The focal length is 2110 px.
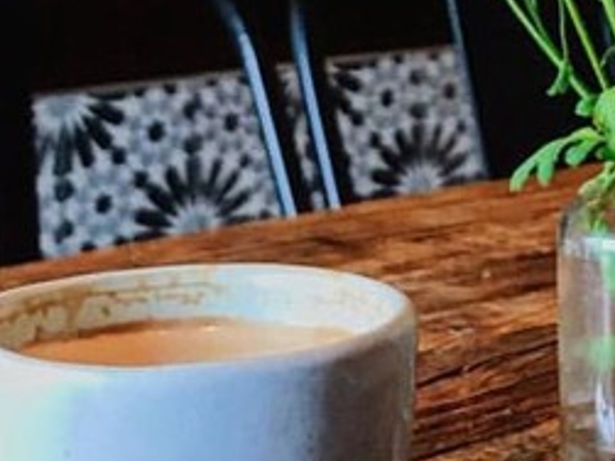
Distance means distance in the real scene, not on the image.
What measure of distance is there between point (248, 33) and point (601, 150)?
0.76 m

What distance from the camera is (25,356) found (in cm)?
50

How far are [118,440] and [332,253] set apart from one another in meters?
0.64

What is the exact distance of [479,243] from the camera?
3.67 ft

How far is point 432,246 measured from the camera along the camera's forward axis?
112 cm

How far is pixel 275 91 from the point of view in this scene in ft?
4.45

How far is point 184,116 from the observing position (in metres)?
2.43

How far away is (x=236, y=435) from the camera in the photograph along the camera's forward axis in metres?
0.48

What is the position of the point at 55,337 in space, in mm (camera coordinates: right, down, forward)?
(-64, 27, 540)

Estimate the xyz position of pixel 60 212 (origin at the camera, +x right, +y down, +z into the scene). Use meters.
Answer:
(-0.28, -0.02, 2.36)

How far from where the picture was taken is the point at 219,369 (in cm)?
47

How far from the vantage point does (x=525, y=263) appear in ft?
3.49

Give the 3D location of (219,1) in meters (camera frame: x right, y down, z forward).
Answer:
(-0.06, -0.15, 1.38)

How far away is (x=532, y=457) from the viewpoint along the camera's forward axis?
2.42 feet

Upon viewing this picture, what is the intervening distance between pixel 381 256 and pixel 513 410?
0.31 metres

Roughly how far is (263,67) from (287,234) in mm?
214

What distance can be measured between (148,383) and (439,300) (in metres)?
0.52
